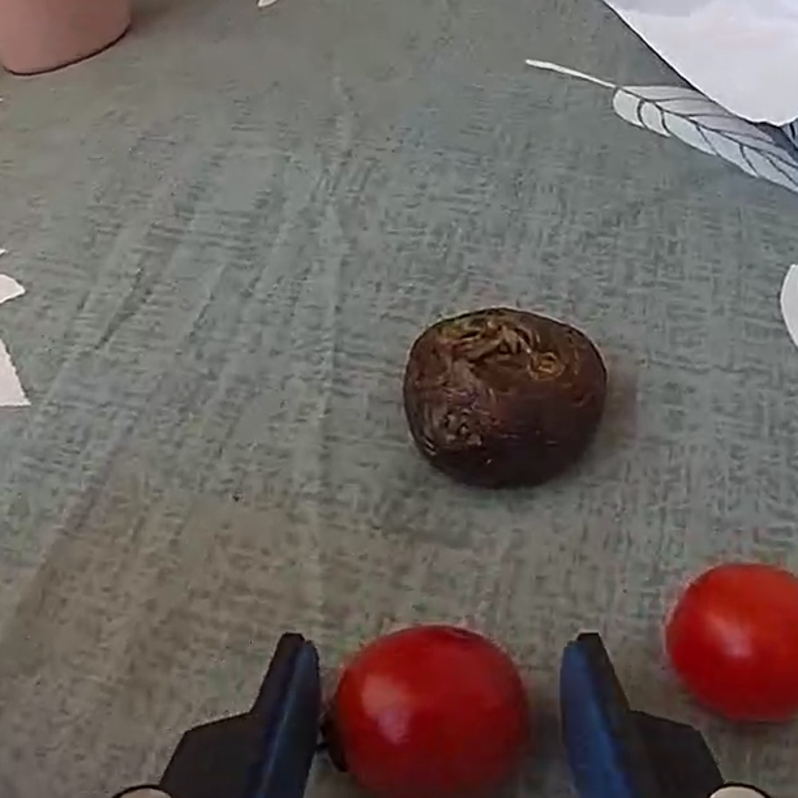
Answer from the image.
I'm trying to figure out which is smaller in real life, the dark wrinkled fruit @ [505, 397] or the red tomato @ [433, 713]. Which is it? The red tomato.
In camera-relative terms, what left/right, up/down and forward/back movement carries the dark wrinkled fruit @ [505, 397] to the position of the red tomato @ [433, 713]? Left 0.013 meters; down 0.047 meters; back 0.038 meters.
